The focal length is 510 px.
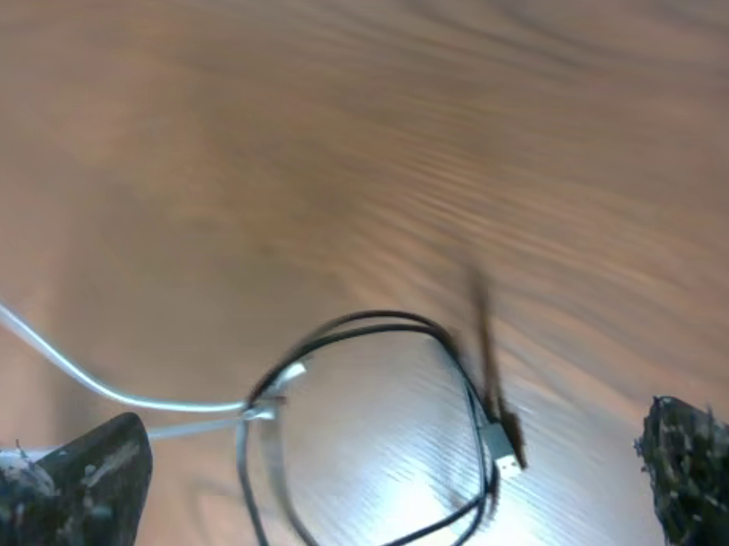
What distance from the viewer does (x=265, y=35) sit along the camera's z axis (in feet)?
1.585

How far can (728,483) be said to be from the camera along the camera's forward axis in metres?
0.069

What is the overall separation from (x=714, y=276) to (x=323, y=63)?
13.17 inches

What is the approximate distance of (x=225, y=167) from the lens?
0.487 meters

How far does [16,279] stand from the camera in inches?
26.89

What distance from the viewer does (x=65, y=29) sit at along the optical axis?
705 millimetres

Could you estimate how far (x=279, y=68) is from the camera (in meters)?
0.466

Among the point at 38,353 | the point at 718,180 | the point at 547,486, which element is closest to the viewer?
the point at 718,180

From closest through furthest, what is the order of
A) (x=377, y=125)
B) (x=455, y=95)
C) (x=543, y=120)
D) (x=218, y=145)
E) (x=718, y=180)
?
(x=718, y=180) → (x=543, y=120) → (x=455, y=95) → (x=377, y=125) → (x=218, y=145)

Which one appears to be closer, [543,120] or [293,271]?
[543,120]

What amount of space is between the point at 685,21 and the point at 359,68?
0.230 metres

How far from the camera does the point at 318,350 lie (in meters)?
0.400

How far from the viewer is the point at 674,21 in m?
0.292

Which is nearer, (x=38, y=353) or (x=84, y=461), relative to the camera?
(x=84, y=461)

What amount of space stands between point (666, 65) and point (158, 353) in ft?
1.572

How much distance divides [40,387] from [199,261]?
298mm

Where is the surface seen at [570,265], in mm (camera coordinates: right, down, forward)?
(126, -5, 306)

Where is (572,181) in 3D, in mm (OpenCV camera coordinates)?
(129, -57, 312)

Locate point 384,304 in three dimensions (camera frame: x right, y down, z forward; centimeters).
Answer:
(1.5, 2.3, 37.3)

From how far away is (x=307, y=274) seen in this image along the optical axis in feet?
1.364

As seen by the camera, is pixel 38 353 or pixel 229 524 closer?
pixel 229 524

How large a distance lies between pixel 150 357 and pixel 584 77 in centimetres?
45.1

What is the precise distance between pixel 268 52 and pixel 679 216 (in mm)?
374
